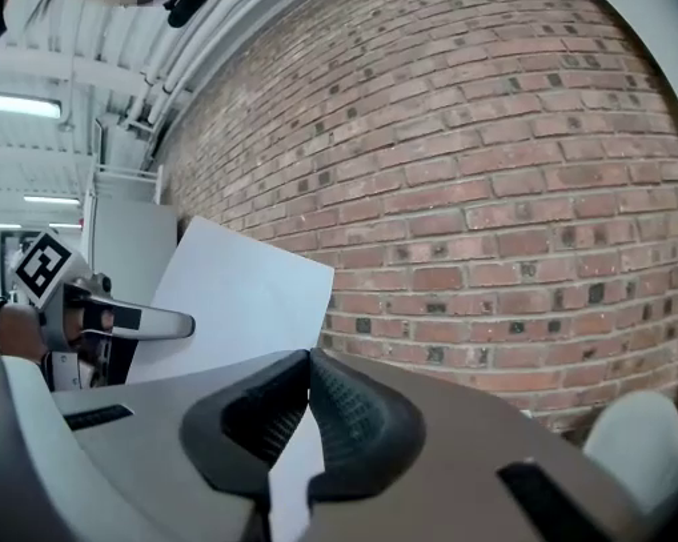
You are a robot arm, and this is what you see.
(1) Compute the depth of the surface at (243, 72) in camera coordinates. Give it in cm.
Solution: 75.3
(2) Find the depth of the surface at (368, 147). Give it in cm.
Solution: 48.5
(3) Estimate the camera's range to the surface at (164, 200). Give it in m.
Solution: 1.442
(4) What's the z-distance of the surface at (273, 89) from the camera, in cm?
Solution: 63.8
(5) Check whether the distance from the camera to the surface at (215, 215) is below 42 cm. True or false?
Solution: false
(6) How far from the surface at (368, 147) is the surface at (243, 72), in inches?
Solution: 41.8
